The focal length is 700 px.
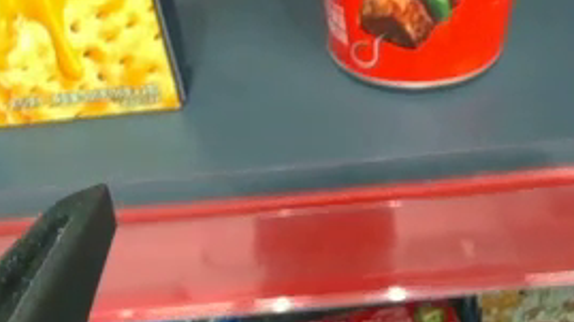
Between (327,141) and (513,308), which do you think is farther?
(513,308)

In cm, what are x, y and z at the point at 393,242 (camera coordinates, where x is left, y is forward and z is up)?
(-3.5, 22.6, -2.7)

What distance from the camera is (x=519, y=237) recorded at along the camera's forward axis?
22.5 cm

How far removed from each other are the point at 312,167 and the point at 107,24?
0.269 feet

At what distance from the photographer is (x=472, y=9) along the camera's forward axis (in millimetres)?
233

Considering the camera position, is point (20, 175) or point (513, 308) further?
point (513, 308)

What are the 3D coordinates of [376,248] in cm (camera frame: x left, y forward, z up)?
(-3.0, 22.7, -2.9)

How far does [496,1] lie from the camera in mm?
236

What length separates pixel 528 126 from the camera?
0.769 feet

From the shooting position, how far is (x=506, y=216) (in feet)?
0.733

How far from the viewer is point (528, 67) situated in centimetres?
25.8

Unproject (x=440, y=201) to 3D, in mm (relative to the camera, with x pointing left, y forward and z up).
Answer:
(-50, 222, -13)

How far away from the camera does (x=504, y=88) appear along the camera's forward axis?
25.0cm

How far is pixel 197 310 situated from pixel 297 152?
6.4cm

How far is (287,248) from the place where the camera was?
9.00 inches

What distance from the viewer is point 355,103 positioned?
0.251 metres

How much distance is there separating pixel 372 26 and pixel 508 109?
0.055 m

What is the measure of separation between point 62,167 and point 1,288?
0.148 meters

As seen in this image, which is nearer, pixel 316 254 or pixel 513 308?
pixel 316 254

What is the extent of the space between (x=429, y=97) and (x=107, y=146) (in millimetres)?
114
